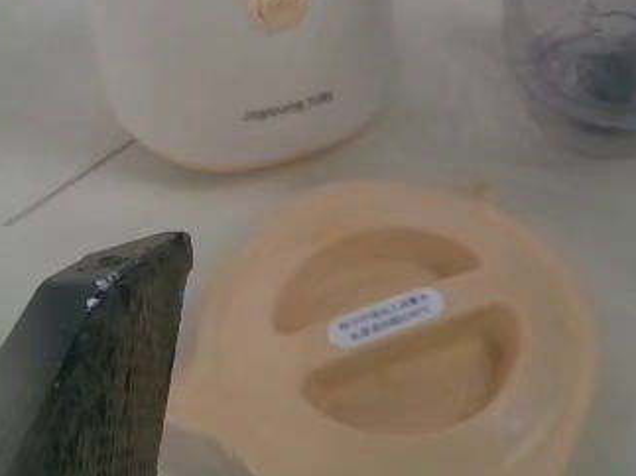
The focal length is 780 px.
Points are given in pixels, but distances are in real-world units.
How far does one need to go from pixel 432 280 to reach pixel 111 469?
0.20 meters

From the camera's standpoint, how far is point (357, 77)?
32.3 centimetres

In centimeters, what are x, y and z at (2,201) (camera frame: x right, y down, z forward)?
(-13.2, -1.6, 32.8)

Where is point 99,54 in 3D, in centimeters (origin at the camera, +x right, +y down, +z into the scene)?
(-8.9, -7.5, 31.3)

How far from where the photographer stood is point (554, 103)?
32.2 cm

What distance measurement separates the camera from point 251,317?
247 mm

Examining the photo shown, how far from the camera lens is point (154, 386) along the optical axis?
0.09m

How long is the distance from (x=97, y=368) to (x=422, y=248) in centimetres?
21.0

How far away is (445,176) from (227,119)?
3.71 inches

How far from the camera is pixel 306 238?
0.27 meters

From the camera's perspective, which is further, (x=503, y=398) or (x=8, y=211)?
(x=8, y=211)

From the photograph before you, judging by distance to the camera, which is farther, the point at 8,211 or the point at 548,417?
the point at 8,211

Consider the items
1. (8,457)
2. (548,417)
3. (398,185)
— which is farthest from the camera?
(398,185)

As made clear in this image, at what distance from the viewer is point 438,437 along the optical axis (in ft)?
0.71

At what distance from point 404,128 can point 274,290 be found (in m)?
0.12

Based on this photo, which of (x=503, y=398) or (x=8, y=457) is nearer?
(x=8, y=457)

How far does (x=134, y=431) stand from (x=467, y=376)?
0.574 feet

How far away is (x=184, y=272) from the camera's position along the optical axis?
10.3cm

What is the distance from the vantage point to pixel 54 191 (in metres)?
0.33

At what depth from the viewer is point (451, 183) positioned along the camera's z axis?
1.056 feet

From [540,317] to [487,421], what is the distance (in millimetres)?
44

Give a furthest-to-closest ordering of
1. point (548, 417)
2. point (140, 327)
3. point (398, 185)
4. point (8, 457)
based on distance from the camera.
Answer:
1. point (398, 185)
2. point (548, 417)
3. point (140, 327)
4. point (8, 457)

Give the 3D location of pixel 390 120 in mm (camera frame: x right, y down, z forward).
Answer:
(33, -54, 349)
